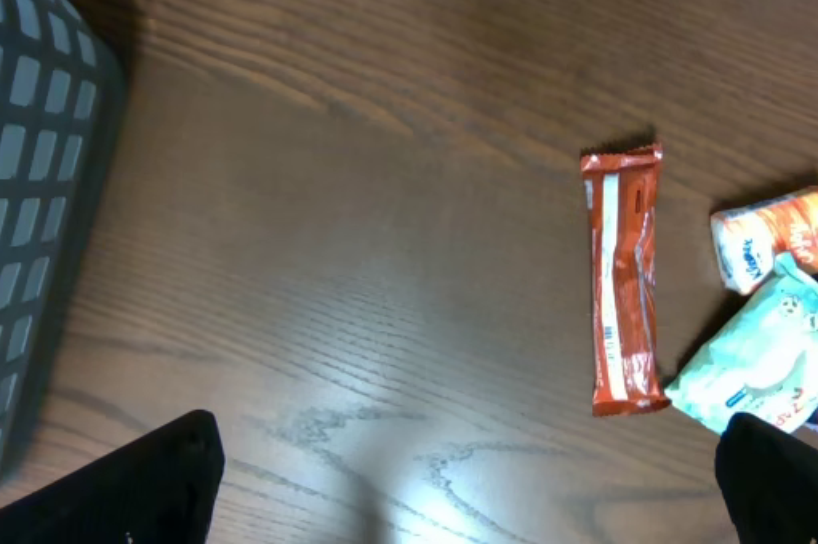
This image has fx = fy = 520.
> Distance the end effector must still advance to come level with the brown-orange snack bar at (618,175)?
approx. 256 millimeters
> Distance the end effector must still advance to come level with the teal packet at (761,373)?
approx. 190 millimeters
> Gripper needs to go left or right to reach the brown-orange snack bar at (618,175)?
right
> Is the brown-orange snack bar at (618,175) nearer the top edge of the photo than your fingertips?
yes
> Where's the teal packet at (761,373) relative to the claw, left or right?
right
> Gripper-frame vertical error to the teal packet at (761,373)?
down: 137 millimeters
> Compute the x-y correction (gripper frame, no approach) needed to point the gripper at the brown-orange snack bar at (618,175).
right: 98 millimeters, down: 28 millimeters
